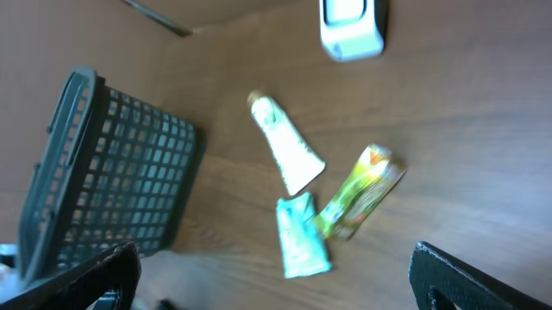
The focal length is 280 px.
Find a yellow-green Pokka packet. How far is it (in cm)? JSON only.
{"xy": [378, 171], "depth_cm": 34.2}
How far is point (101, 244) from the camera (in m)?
0.57
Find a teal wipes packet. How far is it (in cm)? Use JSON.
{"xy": [304, 248], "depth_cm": 42.2}
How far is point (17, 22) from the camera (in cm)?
75.3
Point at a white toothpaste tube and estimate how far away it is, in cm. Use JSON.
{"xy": [302, 164], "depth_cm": 46.7}
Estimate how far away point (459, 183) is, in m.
0.33
